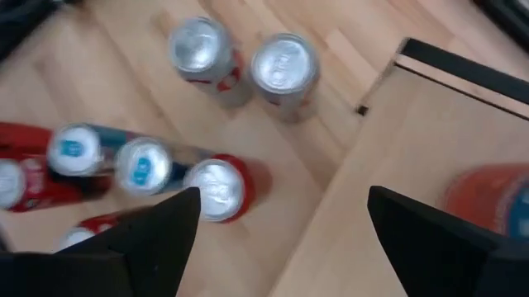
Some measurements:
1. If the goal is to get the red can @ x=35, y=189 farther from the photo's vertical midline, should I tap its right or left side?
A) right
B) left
A
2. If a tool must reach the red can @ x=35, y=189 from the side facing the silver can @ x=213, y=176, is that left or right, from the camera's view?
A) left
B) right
B
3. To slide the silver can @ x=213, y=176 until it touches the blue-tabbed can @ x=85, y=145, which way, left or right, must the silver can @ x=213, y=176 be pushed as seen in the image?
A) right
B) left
B
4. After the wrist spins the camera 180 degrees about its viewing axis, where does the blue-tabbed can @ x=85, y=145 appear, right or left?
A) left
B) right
B
